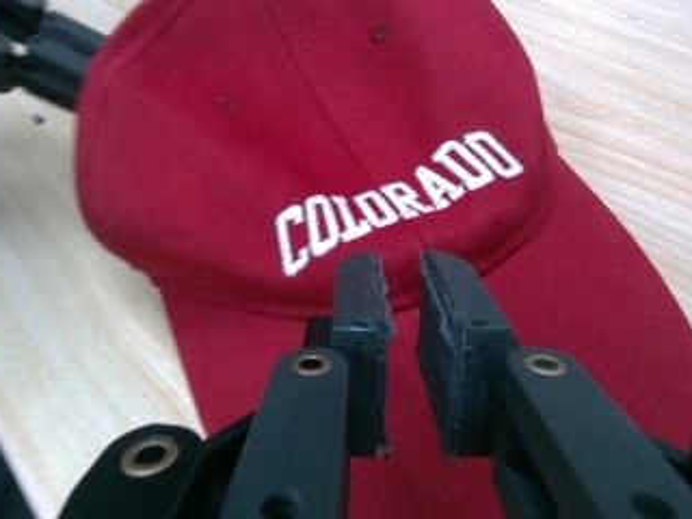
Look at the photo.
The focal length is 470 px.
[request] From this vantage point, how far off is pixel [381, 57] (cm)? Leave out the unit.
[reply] 16.2
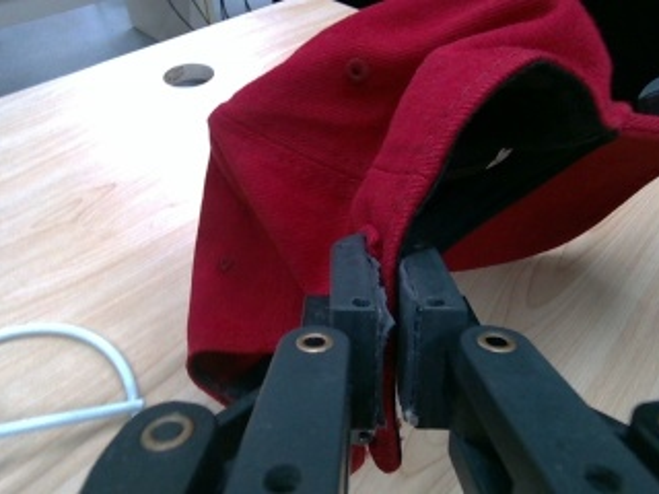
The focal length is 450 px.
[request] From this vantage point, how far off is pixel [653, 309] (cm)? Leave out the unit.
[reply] 26.0
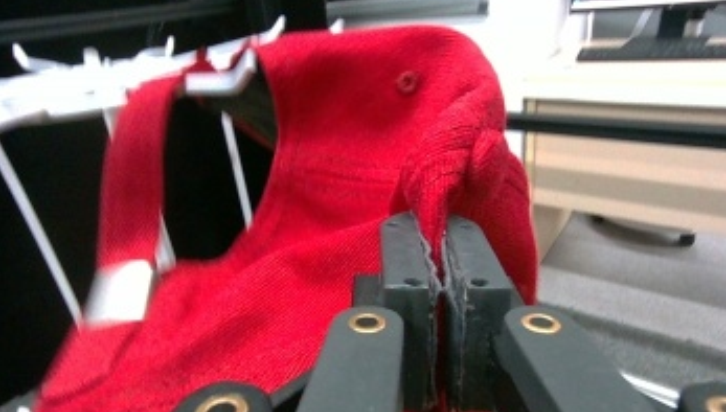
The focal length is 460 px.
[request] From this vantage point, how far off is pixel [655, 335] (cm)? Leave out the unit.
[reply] 124.8
